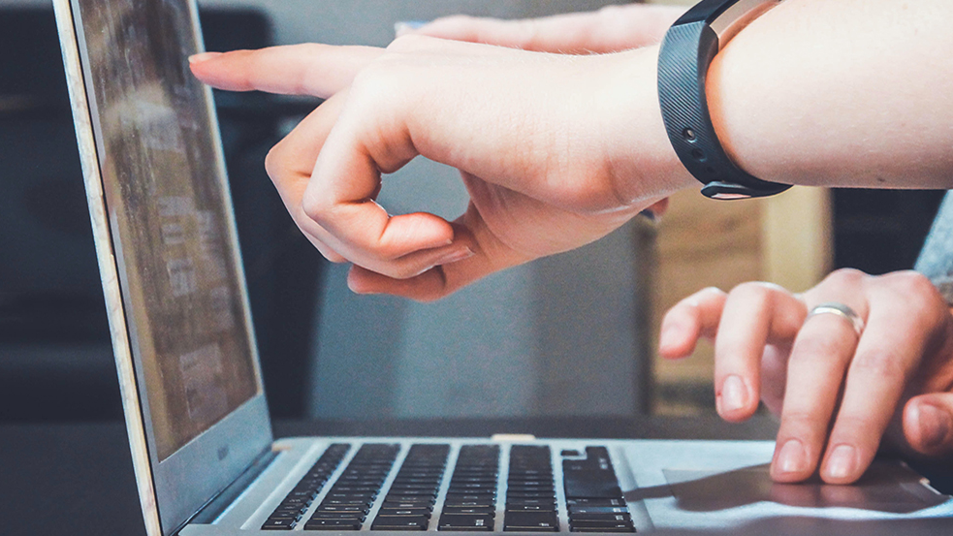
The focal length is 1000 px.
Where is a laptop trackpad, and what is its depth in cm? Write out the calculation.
Pixel: (799, 495)
Opposite edges: (668, 486), (946, 497)
Size in pixels = sqrt((946 - 668)**2 + (497 - 486)**2) = 278 px
Real size ~ 7.6 cm
Distance from the camera = focal length * real size / size in pixels = 1000 * 7.6 / 278 = 27.3 cm
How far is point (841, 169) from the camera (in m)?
0.237
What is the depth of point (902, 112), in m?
0.223
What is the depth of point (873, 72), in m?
0.222
